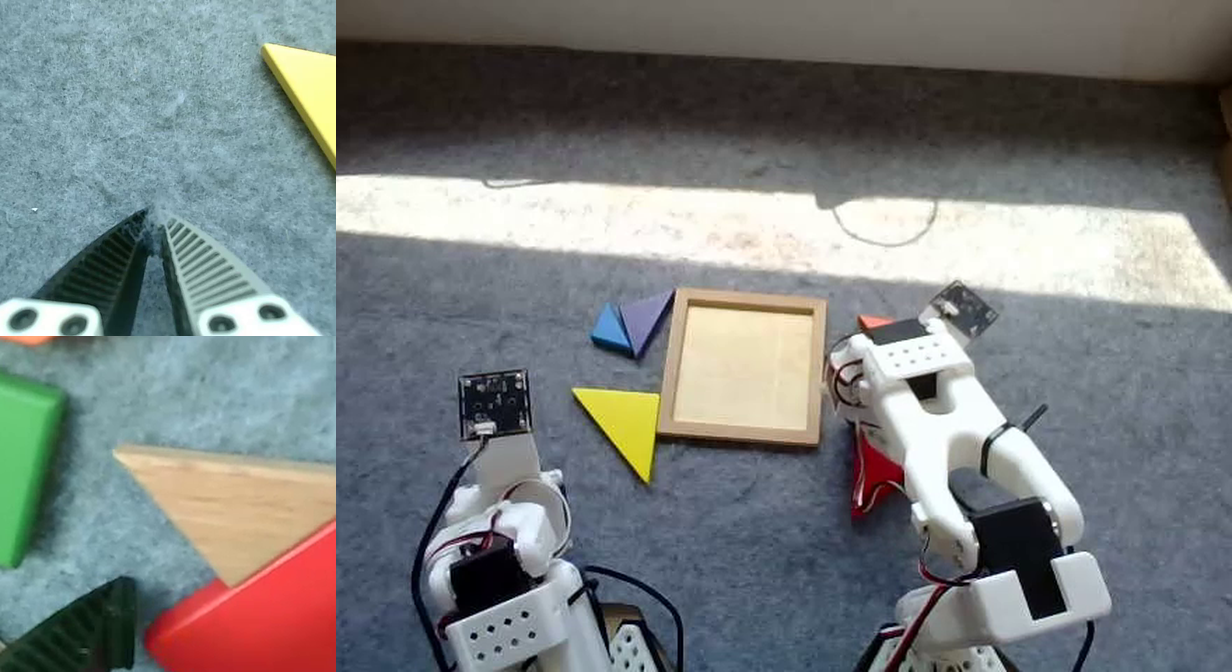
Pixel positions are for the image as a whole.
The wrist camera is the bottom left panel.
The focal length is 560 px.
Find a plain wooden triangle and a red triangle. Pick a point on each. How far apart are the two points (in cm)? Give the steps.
Plain wooden triangle: at (248, 502), depth ≈ 10.2 cm
Red triangle: at (304, 643), depth ≈ 11.3 cm
Difference across the image ≈ 3.2 cm
Depth difference = 11.3 - 10.2 = 1.1 cm
Total distance = √(difference across the image² + depth difference²) = √(3.2² + 1.1²) = 3.4 cm
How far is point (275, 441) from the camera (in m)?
0.106
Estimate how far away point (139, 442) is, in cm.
10.8
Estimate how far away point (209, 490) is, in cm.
10.1
